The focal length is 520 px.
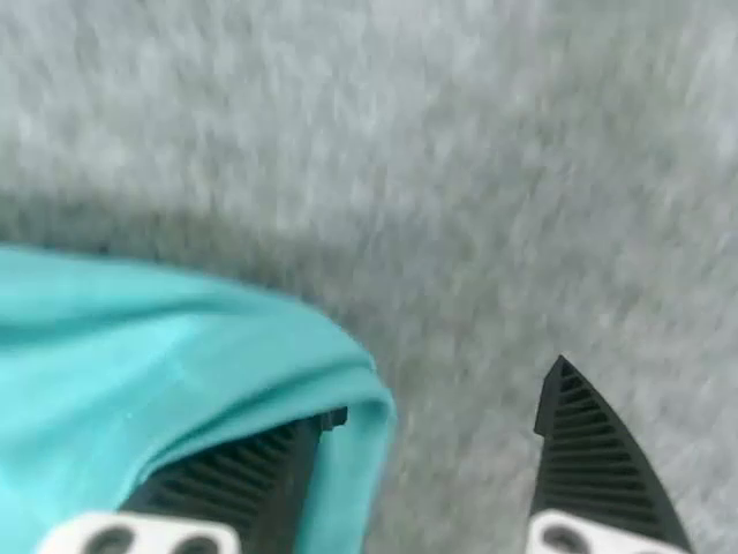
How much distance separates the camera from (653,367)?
0.155 m

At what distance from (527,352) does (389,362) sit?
4.0 cm

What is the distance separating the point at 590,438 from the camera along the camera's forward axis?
0.316 ft

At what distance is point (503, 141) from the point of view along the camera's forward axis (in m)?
0.136

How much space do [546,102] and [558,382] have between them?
2.84 inches

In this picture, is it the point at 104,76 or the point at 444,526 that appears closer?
the point at 104,76

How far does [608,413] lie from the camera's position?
0.336ft

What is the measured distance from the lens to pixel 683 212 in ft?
0.482

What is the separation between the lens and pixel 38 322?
0.109 m

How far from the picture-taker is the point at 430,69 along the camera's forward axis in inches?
5.13

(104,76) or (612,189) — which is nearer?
(104,76)

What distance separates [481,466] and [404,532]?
0.030 metres

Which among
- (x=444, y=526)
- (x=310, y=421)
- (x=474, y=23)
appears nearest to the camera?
(x=310, y=421)

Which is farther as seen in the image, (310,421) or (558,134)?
(558,134)

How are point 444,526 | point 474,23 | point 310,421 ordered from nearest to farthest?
point 310,421
point 474,23
point 444,526

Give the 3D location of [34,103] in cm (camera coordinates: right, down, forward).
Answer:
(-7.9, -4.0, 11.9)

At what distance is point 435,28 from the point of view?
0.129 metres

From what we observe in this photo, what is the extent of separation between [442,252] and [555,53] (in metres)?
0.058

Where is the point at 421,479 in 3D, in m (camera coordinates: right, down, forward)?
(0.012, 0.059, 0.152)

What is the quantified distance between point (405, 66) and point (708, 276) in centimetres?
10.6

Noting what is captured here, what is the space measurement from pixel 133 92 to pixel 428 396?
4.22 inches

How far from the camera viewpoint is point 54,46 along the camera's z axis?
0.117 metres

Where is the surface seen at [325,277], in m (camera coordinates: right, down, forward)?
(-0.014, 0.000, 0.136)
